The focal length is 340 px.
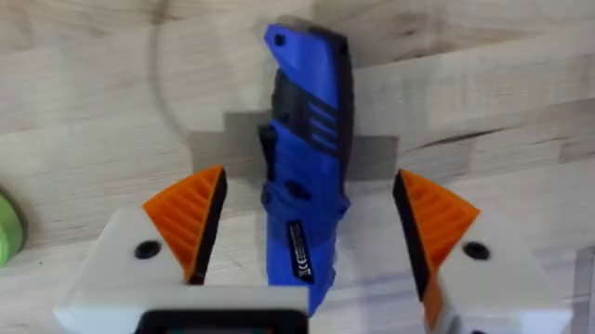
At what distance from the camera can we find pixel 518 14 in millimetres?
196

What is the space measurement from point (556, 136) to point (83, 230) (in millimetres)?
343

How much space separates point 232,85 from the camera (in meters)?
0.209

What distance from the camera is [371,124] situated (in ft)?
0.730

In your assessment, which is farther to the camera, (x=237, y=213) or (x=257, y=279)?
(x=257, y=279)

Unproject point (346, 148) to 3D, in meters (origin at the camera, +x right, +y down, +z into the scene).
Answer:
(0.026, -0.008, 0.196)

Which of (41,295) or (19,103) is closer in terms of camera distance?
(19,103)

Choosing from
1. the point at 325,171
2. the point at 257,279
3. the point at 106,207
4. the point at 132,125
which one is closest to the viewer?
the point at 325,171

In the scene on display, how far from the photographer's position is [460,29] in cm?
19.9

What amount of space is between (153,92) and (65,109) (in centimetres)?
5.8

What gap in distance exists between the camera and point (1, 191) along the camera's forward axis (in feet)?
0.775

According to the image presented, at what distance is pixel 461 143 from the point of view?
0.230 meters

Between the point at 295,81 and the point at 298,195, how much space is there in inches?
2.57

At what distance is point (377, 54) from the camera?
8.02 inches

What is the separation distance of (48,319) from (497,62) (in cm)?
40.0

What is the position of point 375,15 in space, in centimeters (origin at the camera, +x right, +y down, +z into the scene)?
(4.2, -8.4, 19.5)

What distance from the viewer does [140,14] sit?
19.1cm

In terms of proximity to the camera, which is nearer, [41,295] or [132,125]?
[132,125]

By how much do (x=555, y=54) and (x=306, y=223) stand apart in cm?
18.3

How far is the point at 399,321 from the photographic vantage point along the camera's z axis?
0.304 m

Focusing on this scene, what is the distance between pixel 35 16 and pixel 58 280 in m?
0.202

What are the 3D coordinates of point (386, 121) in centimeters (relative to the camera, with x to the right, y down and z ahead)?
(5.5, -2.7, 22.2)

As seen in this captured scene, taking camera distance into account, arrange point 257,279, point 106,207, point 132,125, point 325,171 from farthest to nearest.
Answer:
1. point 257,279
2. point 106,207
3. point 132,125
4. point 325,171
